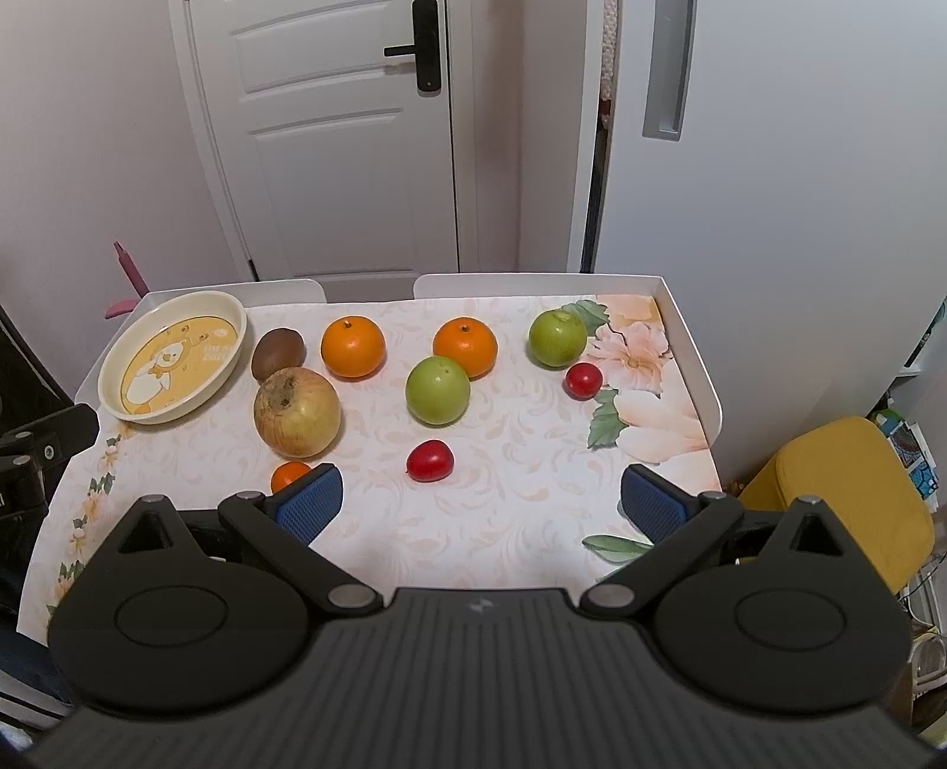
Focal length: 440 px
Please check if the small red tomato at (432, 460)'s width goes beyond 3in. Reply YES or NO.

NO

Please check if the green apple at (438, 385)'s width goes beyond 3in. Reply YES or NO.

NO

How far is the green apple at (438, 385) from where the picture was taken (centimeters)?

Roughly 34.9cm.

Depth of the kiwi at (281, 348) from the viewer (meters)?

Approximately 0.403m.

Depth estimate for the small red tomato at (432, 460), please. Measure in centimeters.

The camera is 32.6cm from the small red tomato at (432, 460).

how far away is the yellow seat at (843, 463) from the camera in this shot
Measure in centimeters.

Looks like 66.3cm.

